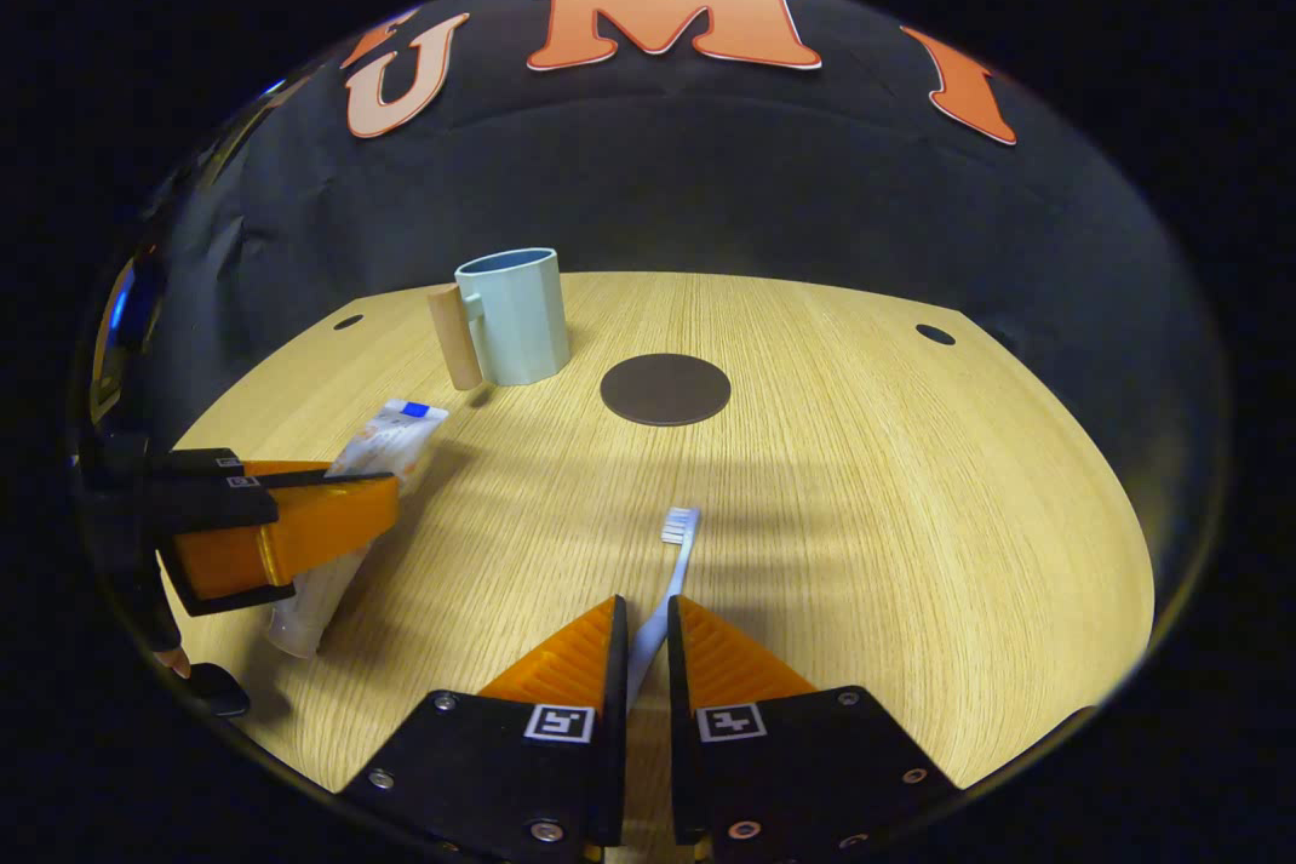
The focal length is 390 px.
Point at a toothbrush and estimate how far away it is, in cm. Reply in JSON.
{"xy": [682, 516], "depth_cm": 17.0}
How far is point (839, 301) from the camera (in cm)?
38.4
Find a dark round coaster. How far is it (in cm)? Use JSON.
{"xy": [661, 389], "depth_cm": 24.9}
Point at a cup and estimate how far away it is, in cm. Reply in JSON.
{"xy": [499, 320], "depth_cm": 21.8}
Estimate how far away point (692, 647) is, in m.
0.101
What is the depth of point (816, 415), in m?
0.227
